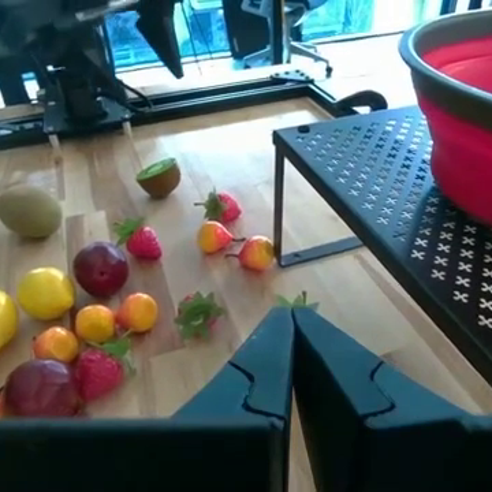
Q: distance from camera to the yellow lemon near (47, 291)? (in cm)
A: 36.1 cm
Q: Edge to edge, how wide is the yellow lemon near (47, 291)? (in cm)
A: 4.6 cm
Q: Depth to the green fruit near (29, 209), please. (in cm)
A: 45.4 cm
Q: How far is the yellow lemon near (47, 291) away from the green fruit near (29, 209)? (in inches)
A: 5.3 in
